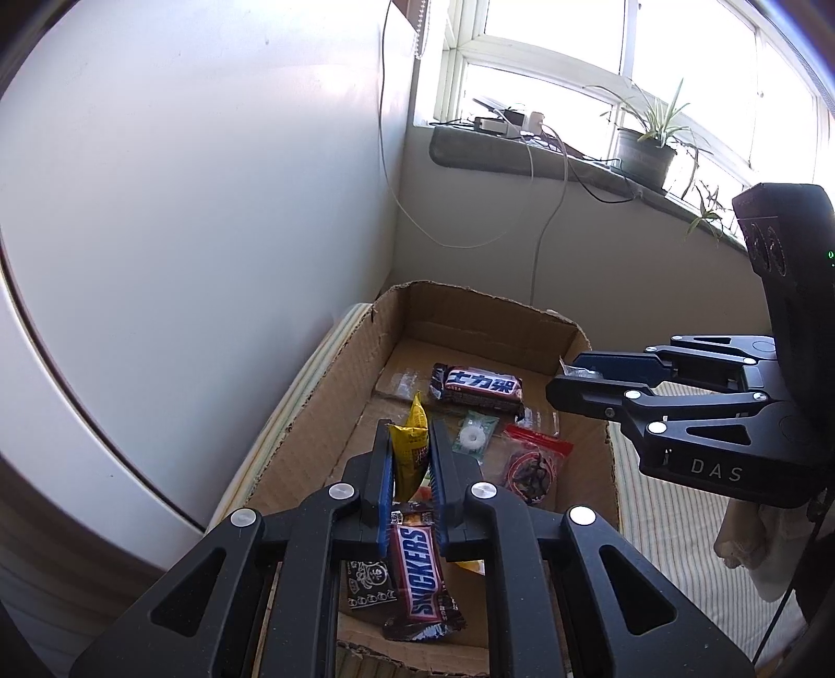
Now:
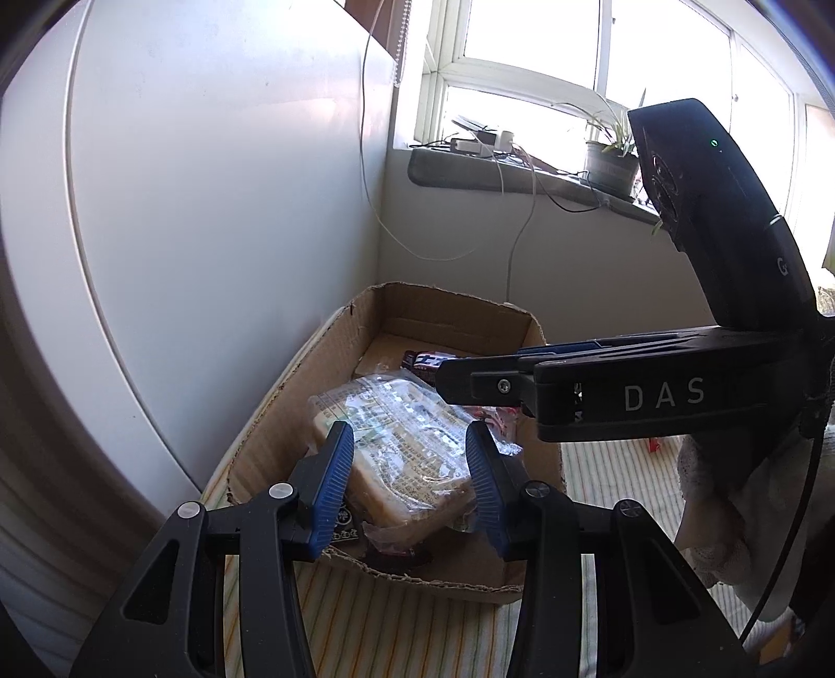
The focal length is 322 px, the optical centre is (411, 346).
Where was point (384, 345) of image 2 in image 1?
[408, 354]
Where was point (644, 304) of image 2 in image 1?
[671, 303]
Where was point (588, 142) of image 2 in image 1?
[621, 129]
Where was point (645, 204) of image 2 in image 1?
[679, 199]
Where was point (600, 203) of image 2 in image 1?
[634, 195]
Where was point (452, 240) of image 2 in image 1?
[476, 226]
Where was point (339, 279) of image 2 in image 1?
[354, 270]
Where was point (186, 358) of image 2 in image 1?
[170, 389]
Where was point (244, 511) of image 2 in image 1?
on the gripper
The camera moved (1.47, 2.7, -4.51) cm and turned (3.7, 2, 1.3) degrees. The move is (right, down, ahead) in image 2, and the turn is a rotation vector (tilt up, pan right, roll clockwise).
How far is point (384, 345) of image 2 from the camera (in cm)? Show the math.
Match in image 1: (408, 354)
Lens distortion: small
Corrected for the turn = (408, 354) rotated by (-3.7, -2, -1.3) degrees = (397, 375)
Disparity in y = 375 - 345 = 30 px
Pixels from centre = 375 - 346 = 29 px
Depth = (focal length * move down - pixels from centre * move ahead) / disparity = (322 * 2.7 - 29 * (-4.51)) / 30 = (869.4 - (-130.79)) / 30 = 1000.19 / 30 = 33.3 cm
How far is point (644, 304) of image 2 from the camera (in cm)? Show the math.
Match in image 1: (671, 303)
Lens distortion: too large to triangulate
Depth ~ 65.3 cm
